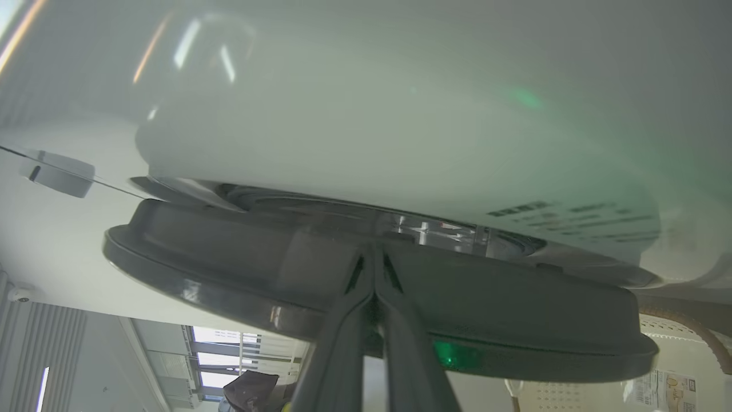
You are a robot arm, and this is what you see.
The camera sees the point at (x=671, y=380) at a depth of 35 cm.
